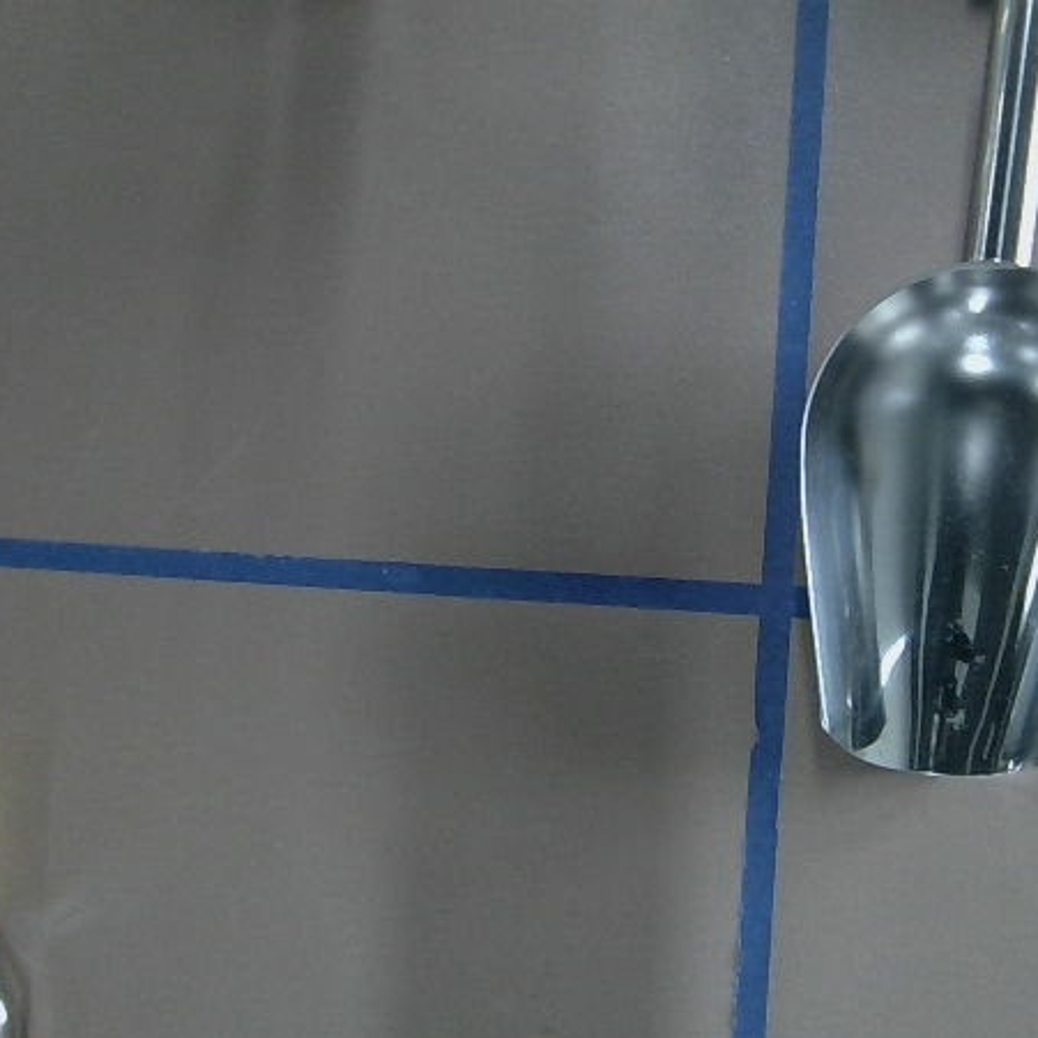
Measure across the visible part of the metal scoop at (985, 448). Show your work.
Actual size: about 21.3 cm
Opposite edges: (985, 88), (985, 774)
Apparent size = 774 - 88 = 686 px
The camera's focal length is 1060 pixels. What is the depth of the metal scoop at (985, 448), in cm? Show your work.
Depth = focal length * actual size / apparent size = 1060 * 21.3 / 686 = 32.9 cm
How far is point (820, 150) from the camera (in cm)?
34.1
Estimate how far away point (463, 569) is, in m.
0.346
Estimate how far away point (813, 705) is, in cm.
33.2
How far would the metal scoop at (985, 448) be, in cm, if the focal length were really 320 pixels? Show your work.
Depth = focal length * actual size / apparent size = 320 * 21.3 / 686 = 9.9 cm
